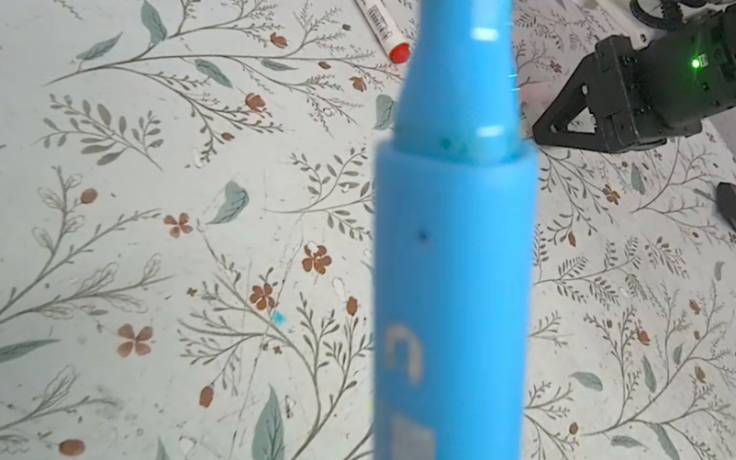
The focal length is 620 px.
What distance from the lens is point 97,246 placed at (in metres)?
0.28

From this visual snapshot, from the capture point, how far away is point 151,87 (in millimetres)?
329

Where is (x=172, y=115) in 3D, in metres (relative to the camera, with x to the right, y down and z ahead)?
(-0.098, -0.056, 0.327)

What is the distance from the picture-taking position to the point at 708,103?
1.146 ft

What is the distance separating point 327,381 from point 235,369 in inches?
1.67

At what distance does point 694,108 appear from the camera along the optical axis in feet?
1.17

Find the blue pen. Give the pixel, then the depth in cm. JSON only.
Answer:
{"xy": [451, 302], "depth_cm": 5.3}

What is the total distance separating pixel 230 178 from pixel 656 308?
0.32m

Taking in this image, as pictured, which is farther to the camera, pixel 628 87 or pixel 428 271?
pixel 628 87

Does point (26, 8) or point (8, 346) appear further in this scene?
point (26, 8)

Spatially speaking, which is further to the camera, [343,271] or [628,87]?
[628,87]

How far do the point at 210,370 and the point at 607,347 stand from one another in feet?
0.84

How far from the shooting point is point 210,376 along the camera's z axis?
0.28 metres

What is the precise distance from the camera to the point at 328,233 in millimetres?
338

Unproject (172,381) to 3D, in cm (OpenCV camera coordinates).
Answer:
(-7.8, 5.6, 26.9)

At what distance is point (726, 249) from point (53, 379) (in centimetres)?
52.6

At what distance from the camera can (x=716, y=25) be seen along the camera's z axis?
13.19 inches

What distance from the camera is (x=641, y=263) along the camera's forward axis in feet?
1.51
